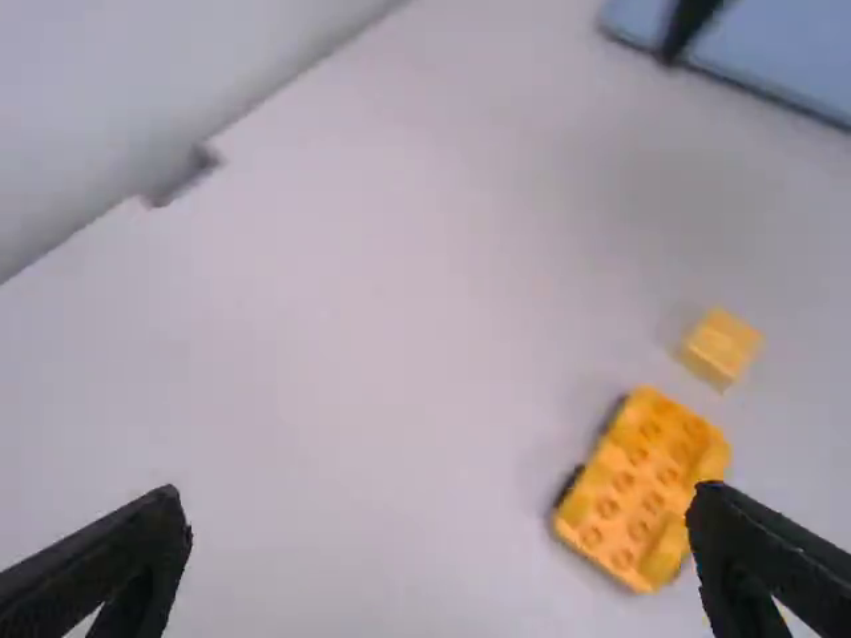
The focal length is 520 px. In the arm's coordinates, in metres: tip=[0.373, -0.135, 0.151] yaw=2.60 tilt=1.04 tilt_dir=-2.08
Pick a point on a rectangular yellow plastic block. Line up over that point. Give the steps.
Rectangular yellow plastic block: pixel (621, 515)
Spot straight below the gripper: (457, 605)
Gap right in the image ≈ 0.080 m
Gap up in the image ≈ 0.036 m
Image right, in the arm's axes = (cos(yaw), sin(yaw)) = (cos(2.60), sin(2.60)) = (-0.857, 0.516)
Image up, in the arm's axes = (-sin(yaw), cos(yaw)) = (-0.516, -0.857)
Move = gap right · image right + gap up · image up = 0.080 · (-0.857, 0.516) + 0.036 · (-0.516, -0.857) = (-0.087, 0.010) m
New position = tip + move = (0.373, -0.135) + (-0.087, 0.010) = (0.286, -0.125) m
Length of the move = √((-0.087)² + 0.010²) = 0.088 m
Lined up before the move (within 0.02 m)? 0.088 ≥ 0.02, so no
